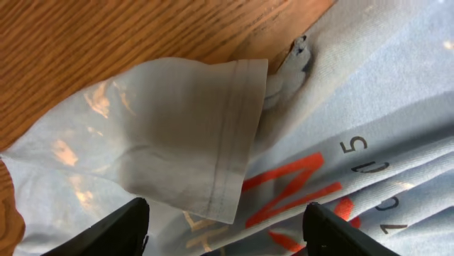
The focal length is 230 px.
Question: Distance from the end of the fingers to the turned-over sleeve hem at <223, 141>, please.
Answer: roughly 4.2 centimetres

